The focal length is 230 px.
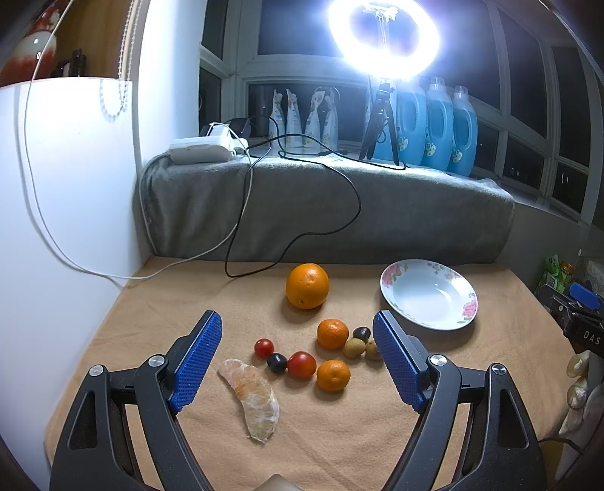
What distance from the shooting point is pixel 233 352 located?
0.268m

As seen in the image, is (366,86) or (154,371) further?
(366,86)

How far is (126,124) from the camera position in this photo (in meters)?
0.289

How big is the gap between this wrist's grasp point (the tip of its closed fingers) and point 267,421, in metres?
0.141

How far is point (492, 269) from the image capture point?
425 mm

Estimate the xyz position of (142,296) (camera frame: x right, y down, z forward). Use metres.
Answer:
(-0.272, 0.079, 0.336)

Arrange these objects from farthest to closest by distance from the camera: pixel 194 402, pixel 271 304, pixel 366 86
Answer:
pixel 366 86 → pixel 271 304 → pixel 194 402

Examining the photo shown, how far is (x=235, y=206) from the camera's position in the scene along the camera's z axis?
40.1 centimetres

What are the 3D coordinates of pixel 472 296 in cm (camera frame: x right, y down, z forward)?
(29.8, 7.7, 30.8)

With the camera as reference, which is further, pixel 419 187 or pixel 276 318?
pixel 419 187

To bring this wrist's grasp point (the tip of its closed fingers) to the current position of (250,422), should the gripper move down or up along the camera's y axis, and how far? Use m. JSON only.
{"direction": "down", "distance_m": 0.134}

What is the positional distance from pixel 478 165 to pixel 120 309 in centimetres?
174.5

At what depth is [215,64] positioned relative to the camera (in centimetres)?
62.7

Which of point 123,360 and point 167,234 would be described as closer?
point 123,360

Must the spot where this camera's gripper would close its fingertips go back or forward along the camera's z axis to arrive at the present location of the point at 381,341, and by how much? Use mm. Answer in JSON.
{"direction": "back", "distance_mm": 32}

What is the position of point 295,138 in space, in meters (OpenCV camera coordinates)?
(-0.006, -0.420, 0.798)

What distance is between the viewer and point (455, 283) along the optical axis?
0.354 metres

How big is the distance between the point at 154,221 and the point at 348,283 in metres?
0.392

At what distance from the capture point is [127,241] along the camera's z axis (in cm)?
35.5

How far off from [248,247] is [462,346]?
41.1 cm

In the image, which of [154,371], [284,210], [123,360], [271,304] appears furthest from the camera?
[284,210]

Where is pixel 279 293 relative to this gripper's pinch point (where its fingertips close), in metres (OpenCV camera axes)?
(-0.030, 0.035, 0.245)

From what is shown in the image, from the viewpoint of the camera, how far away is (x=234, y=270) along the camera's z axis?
428 mm

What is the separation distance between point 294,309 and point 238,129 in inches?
14.20

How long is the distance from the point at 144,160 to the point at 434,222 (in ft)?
1.944

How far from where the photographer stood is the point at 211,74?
0.726 metres

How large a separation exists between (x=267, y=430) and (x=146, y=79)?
595 mm
